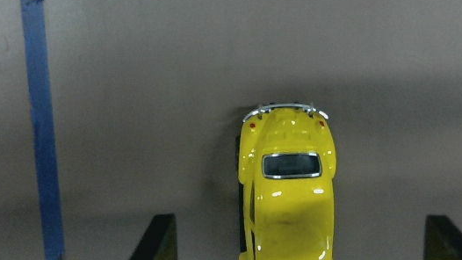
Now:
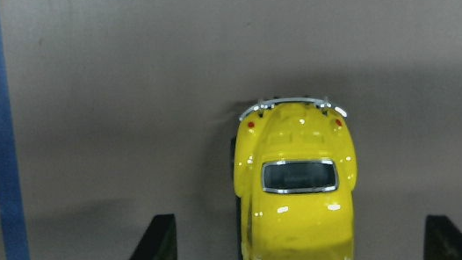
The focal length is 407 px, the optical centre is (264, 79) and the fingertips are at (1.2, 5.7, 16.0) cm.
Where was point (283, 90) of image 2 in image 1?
[277, 97]
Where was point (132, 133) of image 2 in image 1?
[152, 132]
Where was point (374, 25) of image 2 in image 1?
[350, 45]
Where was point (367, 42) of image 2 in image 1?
[344, 59]
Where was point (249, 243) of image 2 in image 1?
[251, 219]
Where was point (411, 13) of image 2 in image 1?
[379, 36]
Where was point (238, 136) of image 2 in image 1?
[242, 134]
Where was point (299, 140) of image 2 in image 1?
[290, 137]
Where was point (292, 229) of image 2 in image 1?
[286, 206]
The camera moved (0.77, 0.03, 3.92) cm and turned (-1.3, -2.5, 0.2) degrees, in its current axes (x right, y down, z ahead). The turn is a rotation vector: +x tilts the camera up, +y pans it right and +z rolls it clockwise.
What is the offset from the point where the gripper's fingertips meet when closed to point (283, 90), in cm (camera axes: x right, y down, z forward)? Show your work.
Same point in image 1: (277, 97)
Lens distortion: small
With the camera's turn undone = (277, 97) rotated by (1.3, 2.5, -0.2) degrees = (295, 88)
Shift in x = 295 - 283 = 12 px
Pixels from centre = 295 - 264 = 31 px
Depth = (focal length * move right - pixels from centre * move ahead) / shift = (407 * 0.77 - 31 * 3.92) / 12 = (313.39 - 121.52) / 12 = 191.87 / 12 = 16.0 cm
Right of the camera = (x - centre x) * depth / focal length = (283 - 264) * 16.0 / 407 = 0.7 cm
Down from the camera = (y - centre y) * depth / focal length = (90 - 79) * 16.0 / 407 = 0.4 cm
Offset = (right, down, depth) - fingertips = (0.7, 0.4, 16.0) - (1.2, 5.7, 16.0) = (-0.5, -5.3, 0.0) cm
Would closing now pinch that exact spot? no
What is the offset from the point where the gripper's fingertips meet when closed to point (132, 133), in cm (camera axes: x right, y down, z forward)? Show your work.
Same point in image 1: (152, 132)
Lens distortion: small
With the camera's turn undone = (152, 132) rotated by (1.3, 2.5, -0.2) degrees = (171, 122)
Shift in x = 171 - 132 = 39 px
Pixels from centre = 171 - 264 = -93 px
Depth = (focal length * move right - pixels from centre * move ahead) / shift = (407 * 0.77 - (-93) * 3.92) / 39 = (313.39 - (-364.56)) / 39 = 677.95 / 39 = 17.4 cm
Right of the camera = (x - centre x) * depth / focal length = (132 - 264) * 17.4 / 407 = -5.6 cm
Down from the camera = (y - centre y) * depth / focal length = (133 - 79) * 17.4 / 407 = 2.3 cm
Offset = (right, down, depth) - fingertips = (-5.6, 2.3, 17.4) - (1.2, 5.7, 16.0) = (-6.8, -3.4, 1.4) cm
Would closing now pinch that exact spot? no
